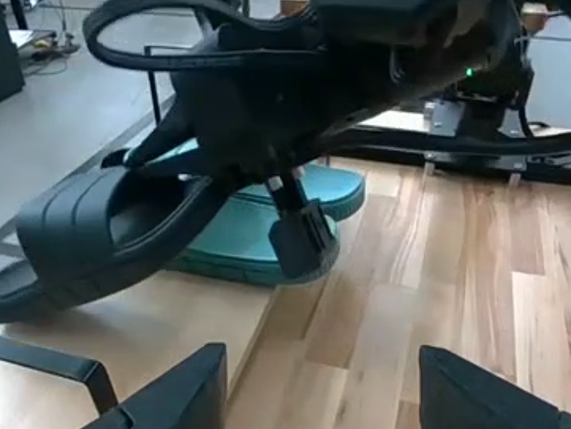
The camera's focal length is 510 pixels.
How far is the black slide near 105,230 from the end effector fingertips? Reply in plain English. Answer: 26.7 cm from the fingertips.
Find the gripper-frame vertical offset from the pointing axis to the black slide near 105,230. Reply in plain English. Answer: Move 2.8 cm down.
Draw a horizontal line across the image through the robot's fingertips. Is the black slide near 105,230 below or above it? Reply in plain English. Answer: The black slide near 105,230 appears above the robot's fingertips in the image.
